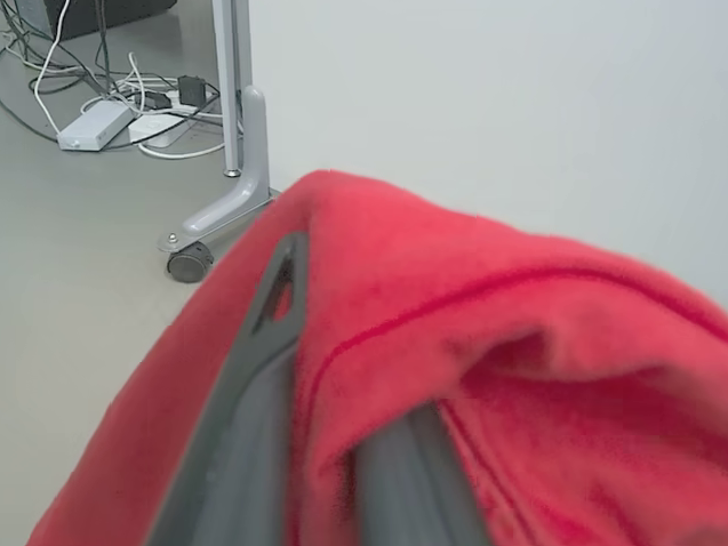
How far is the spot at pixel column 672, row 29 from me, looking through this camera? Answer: 46.7 centimetres, roughly.
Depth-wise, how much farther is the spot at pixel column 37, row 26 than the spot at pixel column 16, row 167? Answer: 50.7 centimetres farther.
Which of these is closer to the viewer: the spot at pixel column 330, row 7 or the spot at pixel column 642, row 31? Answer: The closer one is the spot at pixel column 642, row 31.
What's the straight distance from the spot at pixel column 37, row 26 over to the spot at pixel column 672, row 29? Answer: I get 172.1 centimetres.
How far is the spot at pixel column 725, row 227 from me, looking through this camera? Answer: Somewhere near 52.8 centimetres.
